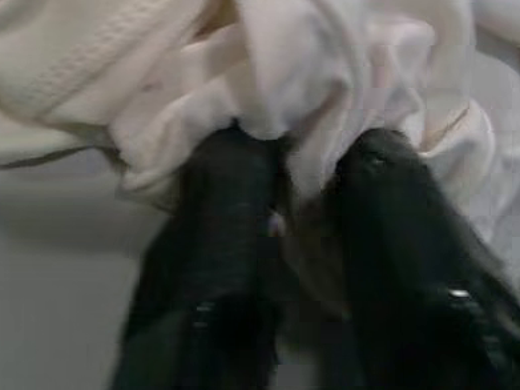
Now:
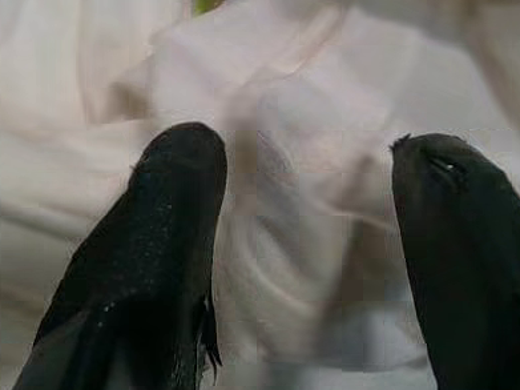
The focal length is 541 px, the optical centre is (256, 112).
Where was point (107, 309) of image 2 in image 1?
on the gripper
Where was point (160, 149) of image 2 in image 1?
on the gripper
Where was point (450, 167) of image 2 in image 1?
on the gripper
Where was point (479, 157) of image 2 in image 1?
on the gripper
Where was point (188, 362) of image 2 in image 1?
on the gripper
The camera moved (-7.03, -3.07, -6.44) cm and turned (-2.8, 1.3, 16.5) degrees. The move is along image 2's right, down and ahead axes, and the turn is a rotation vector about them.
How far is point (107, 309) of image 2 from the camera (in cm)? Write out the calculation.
In image 1: it moves with the camera, so can't triangulate
Estimated depth ≈ 6.0 cm
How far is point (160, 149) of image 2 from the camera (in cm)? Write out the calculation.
In image 1: it moves with the camera, so can't triangulate
Estimated depth ≈ 8.6 cm
